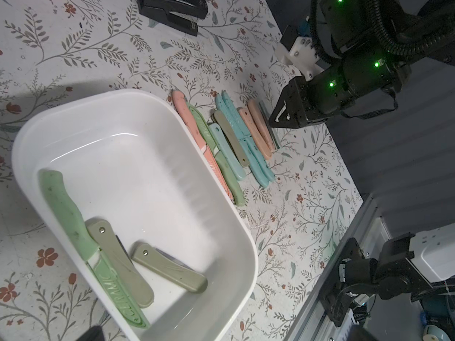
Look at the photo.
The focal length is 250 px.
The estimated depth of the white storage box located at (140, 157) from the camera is 30.9 centimeters.
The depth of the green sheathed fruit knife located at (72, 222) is 24.1 centimeters.
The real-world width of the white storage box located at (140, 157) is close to 16.3 centimeters.
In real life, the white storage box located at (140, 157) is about 24.7 centimeters long.
